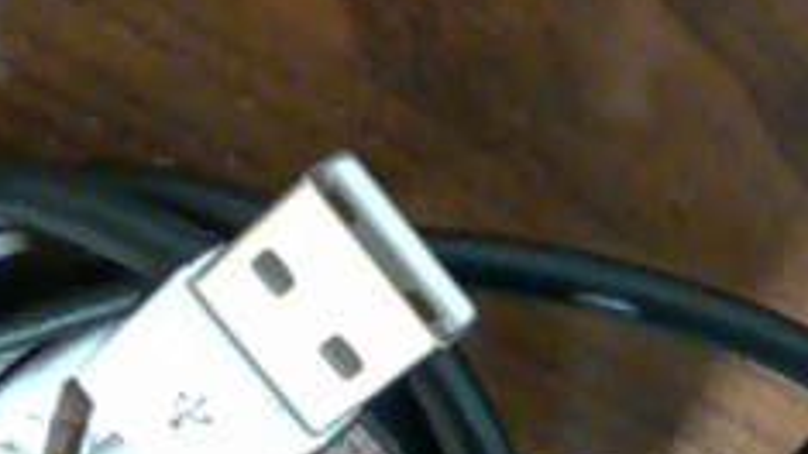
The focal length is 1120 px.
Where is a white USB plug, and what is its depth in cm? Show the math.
Position in the image: (304, 318)
Edge pixels: (200, 266), (334, 436)
Span in pixels = sqrt((334 - 200)^2 + (436 - 266)^2) = 216 px
True span ≈ 1.3 cm
Depth = focal length * true span / span in pixels = 1120 * 1.3 / 216 = 6.7 cm
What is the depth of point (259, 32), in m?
0.079
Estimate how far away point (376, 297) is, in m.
0.066
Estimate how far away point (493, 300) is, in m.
0.094
